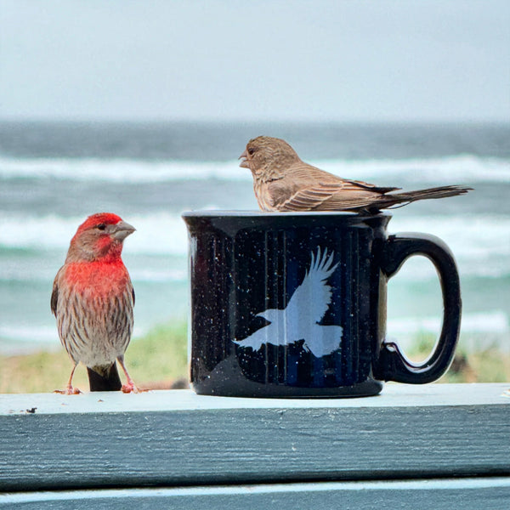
How far away does the dark blue mug @ column 305, row 303 sit from the point where this was shot in centimeters? Number only.
52.1
Report the longest visible dimension of the dark blue mug @ column 305, row 303. Answer in centimeters. Number only.
10.5
